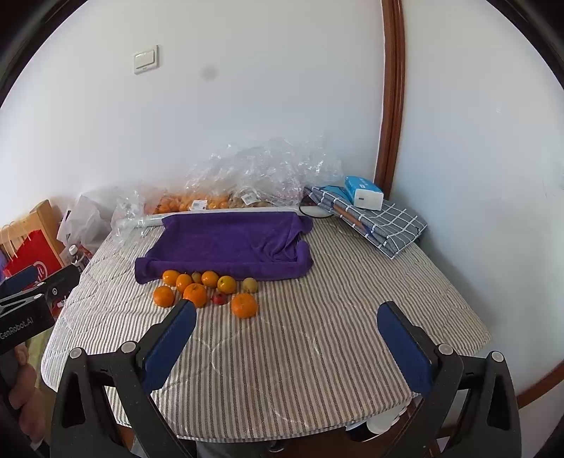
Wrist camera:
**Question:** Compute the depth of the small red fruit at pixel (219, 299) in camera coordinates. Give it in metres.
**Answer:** roughly 0.35 m

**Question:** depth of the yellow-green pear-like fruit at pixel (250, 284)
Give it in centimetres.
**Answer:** roughly 37 cm

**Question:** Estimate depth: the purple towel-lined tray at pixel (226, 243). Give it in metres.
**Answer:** roughly 0.50 m

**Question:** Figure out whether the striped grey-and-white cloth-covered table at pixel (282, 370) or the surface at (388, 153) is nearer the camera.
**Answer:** the striped grey-and-white cloth-covered table at pixel (282, 370)

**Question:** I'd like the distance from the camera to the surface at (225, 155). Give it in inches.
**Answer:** roughly 25 in

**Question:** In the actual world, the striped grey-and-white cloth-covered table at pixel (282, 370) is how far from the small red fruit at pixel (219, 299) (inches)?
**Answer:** roughly 6 in

